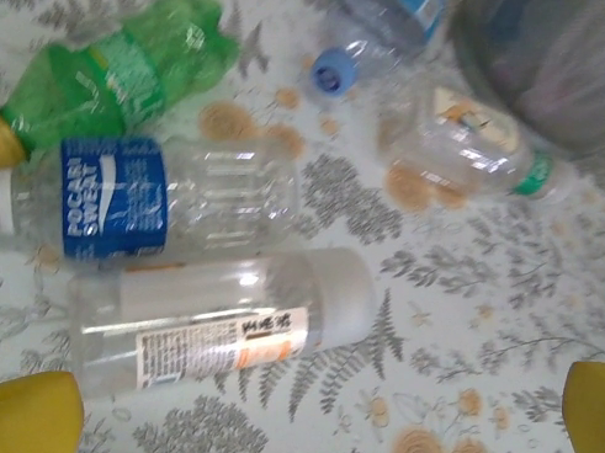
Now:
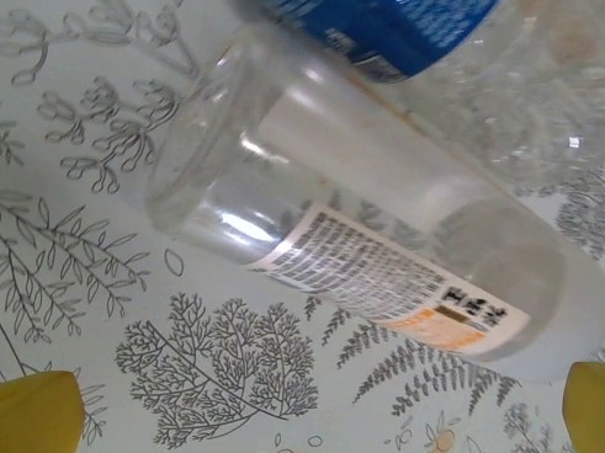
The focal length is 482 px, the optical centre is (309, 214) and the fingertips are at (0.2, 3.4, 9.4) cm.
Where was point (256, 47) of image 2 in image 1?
[73, 289]
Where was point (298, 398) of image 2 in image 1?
[252, 441]
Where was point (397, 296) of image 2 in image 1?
[219, 346]
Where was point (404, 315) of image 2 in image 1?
[236, 353]
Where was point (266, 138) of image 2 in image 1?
[98, 321]
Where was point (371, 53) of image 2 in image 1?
[136, 249]
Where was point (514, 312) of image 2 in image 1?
[294, 311]
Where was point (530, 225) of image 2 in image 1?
[282, 256]
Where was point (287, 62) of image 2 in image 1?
[89, 285]
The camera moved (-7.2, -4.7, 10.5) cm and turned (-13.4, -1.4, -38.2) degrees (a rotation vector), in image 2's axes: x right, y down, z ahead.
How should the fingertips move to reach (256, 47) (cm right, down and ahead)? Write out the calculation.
Match in image 1: (73, 289)
Lens distortion: small
Corrected for the turn = (73, 289) rotated by (13.4, 1.4, 38.2) degrees = (121, 23)
Shift in x = 121 - 256 = -135 px
Pixels from centre = 121 - 309 = -188 px
Depth = (focal length × move right - pixels from centre × move ahead) / shift = (482 × (-7.2) - (-188) × 10.5) / (-135) = (-3470.4 - (-1974)) / (-135) = -1496.4 / (-135) = 11.1 cm
Right of the camera = (x - centre x) × depth / focal length = (256 - 309) × 11.1 / 482 = -1.2 cm
Down from the camera = (y - centre y) × depth / focal length = (47 - 214) × 11.1 / 482 = -3.8 cm
Offset = (right, down, depth) - fingertips = (-1.2, -3.8, 11.1) - (0.2, 3.4, 9.4) = (-1.4, -7.2, 1.7) cm
If I closed now, would that point be between the fingertips? no
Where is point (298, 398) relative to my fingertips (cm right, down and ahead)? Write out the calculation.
Match in image 1: (252, 441)
Lens distortion: small
Corrected for the turn = (252, 441) rotated by (13.4, 1.4, 38.2) degrees = (182, 249)
Shift in y = 249 - 398 = -149 px
Pixels from centre = 249 - 214 = 35 px
Depth = (focal length × move down - pixels from centre × move ahead) / shift = (482 × (-4.7) - 35 × 10.5) / (-149) = (-2265.4 - 367.5) / (-149) = -2632.9 / (-149) = 17.7 cm
Right of the camera = (x - centre x) × depth / focal length = (298 - 309) × 17.7 / 482 = -0.4 cm
Down from the camera = (y - centre y) × depth / focal length = (398 - 214) × 17.7 / 482 = 6.8 cm
Offset = (right, down, depth) - fingertips = (-0.4, 6.8, 17.7) - (0.2, 3.4, 9.4) = (-0.6, 3.4, 8.3) cm
If I closed now, would that point be between the fingertips? no
